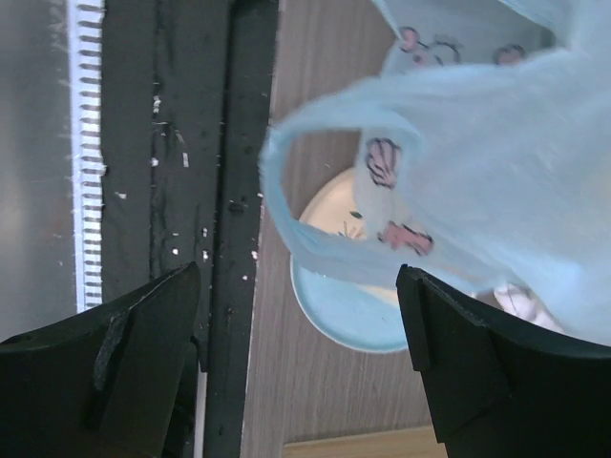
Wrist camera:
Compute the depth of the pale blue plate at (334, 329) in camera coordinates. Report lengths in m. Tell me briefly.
The depth of the pale blue plate at (334, 329) is 0.391 meters.
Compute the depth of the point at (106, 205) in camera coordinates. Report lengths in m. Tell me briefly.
The depth of the point at (106, 205) is 0.338 meters.
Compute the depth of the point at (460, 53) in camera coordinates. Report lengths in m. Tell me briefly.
The depth of the point at (460, 53) is 0.340 meters.
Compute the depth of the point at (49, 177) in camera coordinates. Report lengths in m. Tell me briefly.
The depth of the point at (49, 177) is 0.329 meters.
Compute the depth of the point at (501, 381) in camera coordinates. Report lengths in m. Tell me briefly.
The depth of the point at (501, 381) is 0.080 meters.
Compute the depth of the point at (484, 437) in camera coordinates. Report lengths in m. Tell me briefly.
The depth of the point at (484, 437) is 0.090 meters.
